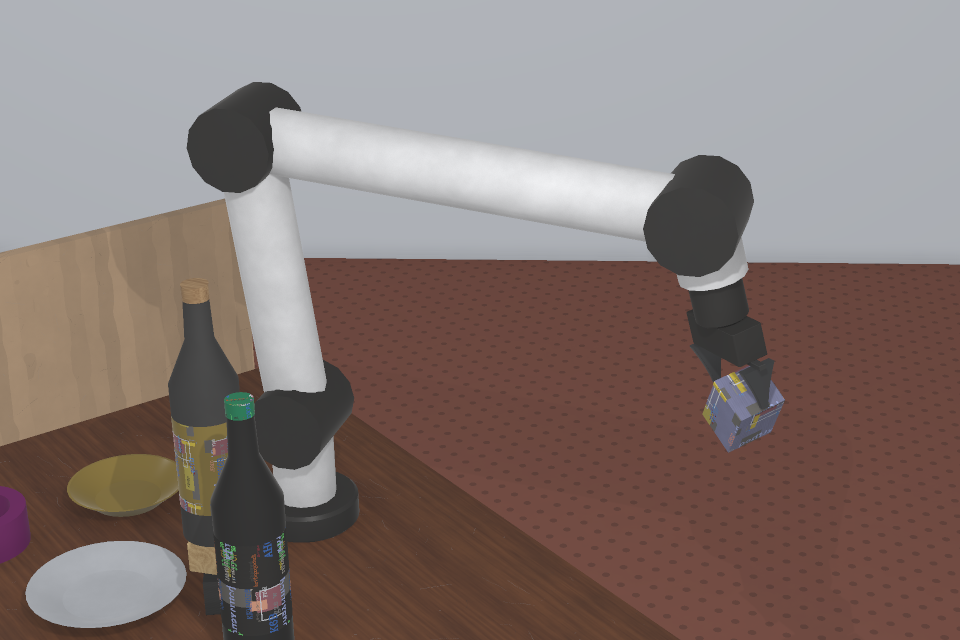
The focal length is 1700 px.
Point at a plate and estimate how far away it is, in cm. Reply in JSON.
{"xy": [105, 584], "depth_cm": 195.3}
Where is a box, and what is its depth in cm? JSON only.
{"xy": [740, 411], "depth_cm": 181.3}
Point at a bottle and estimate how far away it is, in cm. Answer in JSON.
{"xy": [199, 412], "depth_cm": 181.3}
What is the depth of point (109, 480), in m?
2.17
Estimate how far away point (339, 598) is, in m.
1.93
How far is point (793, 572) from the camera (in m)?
3.15
